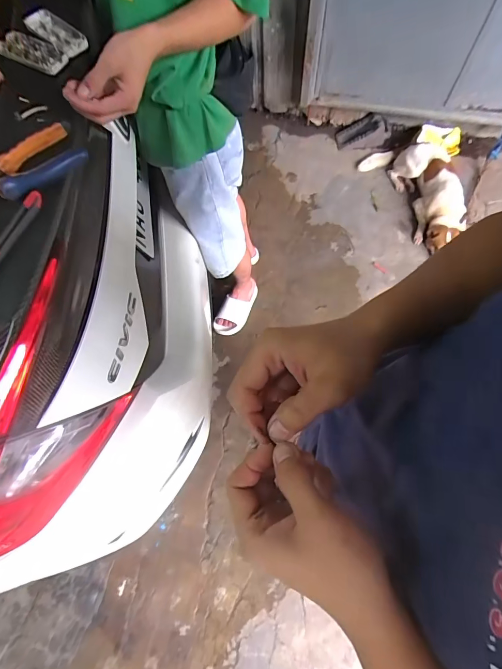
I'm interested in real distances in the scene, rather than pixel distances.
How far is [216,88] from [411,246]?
4.054 ft

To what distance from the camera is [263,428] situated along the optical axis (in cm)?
27.4

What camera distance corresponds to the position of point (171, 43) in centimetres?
53.5

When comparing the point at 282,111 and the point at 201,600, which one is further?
the point at 282,111

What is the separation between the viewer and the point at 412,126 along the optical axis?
6.500 ft

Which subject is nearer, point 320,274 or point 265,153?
point 320,274

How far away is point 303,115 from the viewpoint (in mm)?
2004

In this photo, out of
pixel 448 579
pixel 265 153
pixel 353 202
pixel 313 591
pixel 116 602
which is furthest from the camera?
pixel 265 153

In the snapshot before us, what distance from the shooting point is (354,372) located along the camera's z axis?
0.871 feet

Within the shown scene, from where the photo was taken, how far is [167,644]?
112.5cm

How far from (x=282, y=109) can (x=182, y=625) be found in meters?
2.488

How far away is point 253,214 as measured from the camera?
1704 mm

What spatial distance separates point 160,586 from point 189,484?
12.98 inches

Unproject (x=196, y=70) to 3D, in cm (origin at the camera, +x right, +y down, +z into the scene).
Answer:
(-10.2, -48.9, 68.1)

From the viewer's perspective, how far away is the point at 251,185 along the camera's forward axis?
1.818m

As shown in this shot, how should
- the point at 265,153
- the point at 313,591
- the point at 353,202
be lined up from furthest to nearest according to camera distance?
the point at 265,153 → the point at 353,202 → the point at 313,591

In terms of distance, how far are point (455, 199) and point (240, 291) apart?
1.054m

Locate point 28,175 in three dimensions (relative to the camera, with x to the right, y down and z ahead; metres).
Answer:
(-0.270, -0.193, 0.442)

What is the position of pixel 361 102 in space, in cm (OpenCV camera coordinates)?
(56.2, -117.7, 186.2)

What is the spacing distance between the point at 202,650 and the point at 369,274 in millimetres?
1536

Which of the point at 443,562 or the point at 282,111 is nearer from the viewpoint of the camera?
the point at 443,562

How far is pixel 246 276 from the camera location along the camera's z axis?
4.419ft

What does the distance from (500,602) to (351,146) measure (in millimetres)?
2126
